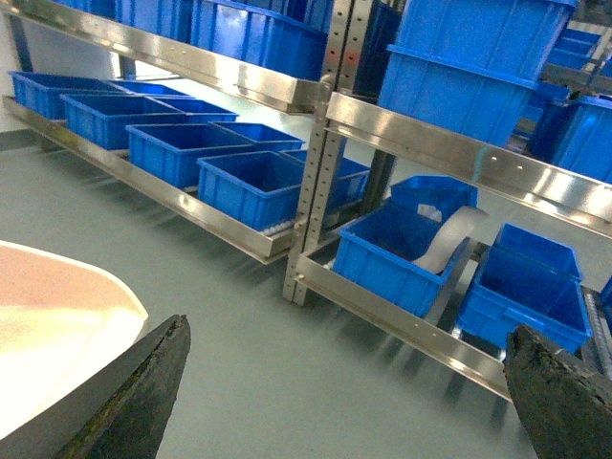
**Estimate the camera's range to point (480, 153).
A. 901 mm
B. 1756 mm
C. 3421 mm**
A

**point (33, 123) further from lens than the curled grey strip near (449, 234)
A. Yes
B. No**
A

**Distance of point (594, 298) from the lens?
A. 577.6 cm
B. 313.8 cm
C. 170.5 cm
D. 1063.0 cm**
C

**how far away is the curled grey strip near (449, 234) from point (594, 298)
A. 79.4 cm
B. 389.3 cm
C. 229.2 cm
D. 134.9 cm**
A

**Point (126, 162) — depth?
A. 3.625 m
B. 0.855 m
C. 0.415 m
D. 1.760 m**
D

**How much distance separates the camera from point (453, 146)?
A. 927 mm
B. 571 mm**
A

